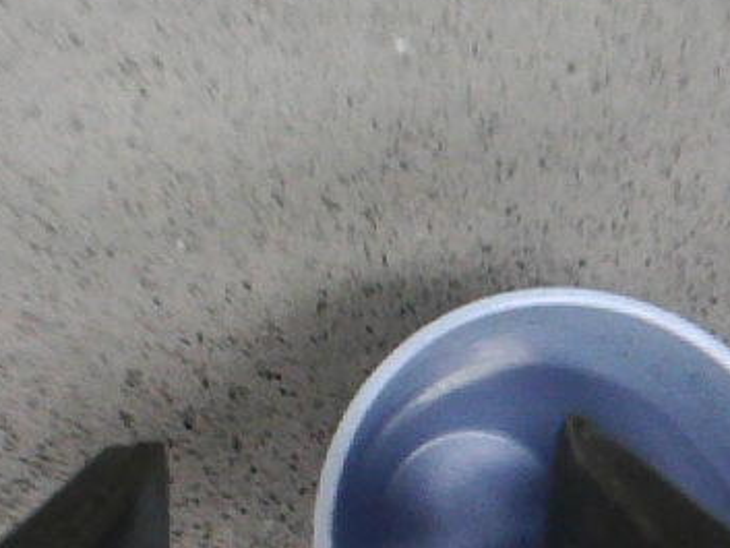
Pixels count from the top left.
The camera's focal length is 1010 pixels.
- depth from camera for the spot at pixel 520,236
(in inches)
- About 10.9 inches from the camera.
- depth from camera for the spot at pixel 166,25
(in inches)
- About 11.3 inches from the camera.
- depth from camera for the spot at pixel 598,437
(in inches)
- About 4.5 inches from the camera.
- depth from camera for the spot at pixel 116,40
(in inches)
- About 11.2 inches from the camera.
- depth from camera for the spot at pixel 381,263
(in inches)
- About 10.7 inches from the camera.
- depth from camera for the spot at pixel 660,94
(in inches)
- About 11.3 inches from the camera.
